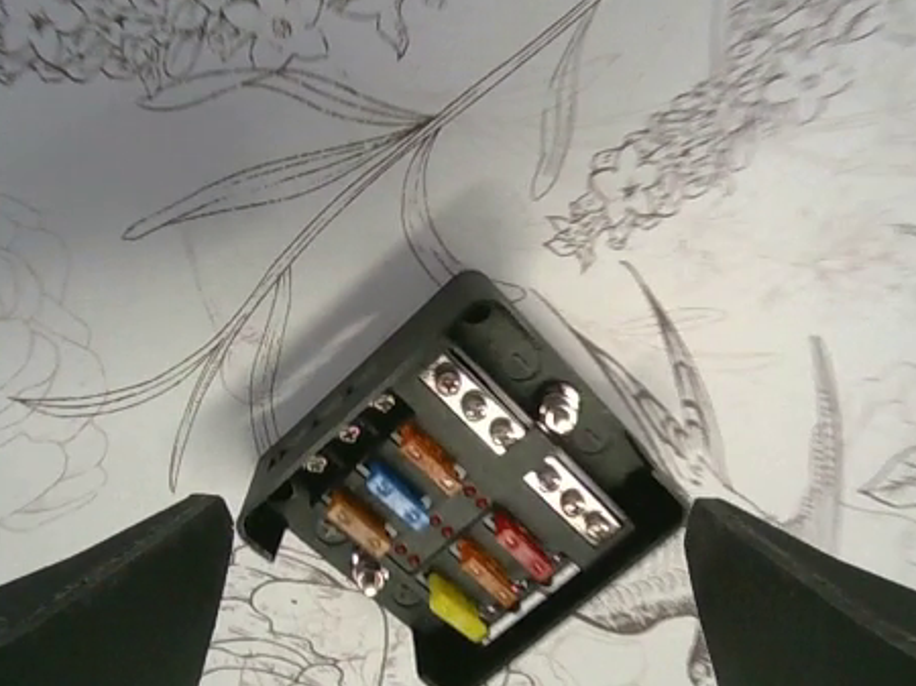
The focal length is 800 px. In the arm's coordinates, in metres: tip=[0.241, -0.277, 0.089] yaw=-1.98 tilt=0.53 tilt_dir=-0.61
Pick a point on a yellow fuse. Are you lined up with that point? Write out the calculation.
Yellow fuse: pixel (450, 605)
Going straight down, the gripper lands at: (415, 417)
Offset right in the picture ≈ 0.007 m
Offset up in the picture ≈ -0.051 m
Picture right, in the arm's axes = (cos(yaw), sin(yaw)) = (cos(-1.98), sin(-1.98)) = (-0.398, -0.917)
Picture up, in the arm's axes = (-sin(yaw), cos(yaw)) = (0.917, -0.398)
Move = offset right · picture right + offset up · picture up = 0.007 · (-0.398, -0.917) + (-0.051) · (0.917, -0.398) = (-0.050, 0.014) m
Goal = tip + move = (0.241, -0.277) + (-0.050, 0.014) = (0.191, -0.263) m
Length of the move = √((-0.050)² + 0.014²) = 0.052 m
Lined up (within 0.02 m)? 0.052 ≥ 0.02, so no
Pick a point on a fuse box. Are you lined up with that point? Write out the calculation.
Fuse box: pixel (459, 479)
Going straight down, the gripper lands at: (415, 417)
Offset right in the picture ≈ 0.010 m
Offset up in the picture ≈ -0.016 m
Picture right, in the arm's axes = (cos(yaw), sin(yaw)) = (cos(-1.98), sin(-1.98)) = (-0.398, -0.917)
Picture up, in the arm's axes = (-sin(yaw), cos(yaw)) = (0.917, -0.398)
Move = offset right · picture right + offset up · picture up = 0.010 · (-0.398, -0.917) + (-0.016) · (0.917, -0.398) = (-0.019, -0.003) m
Goal = tip + move = (0.241, -0.277) + (-0.019, -0.003) = (0.222, -0.280) m
Length of the move = √((-0.019)² + (-0.003)²) = 0.019 m
Lined up (within 0.02 m)? 0.019 < 0.02, so yes
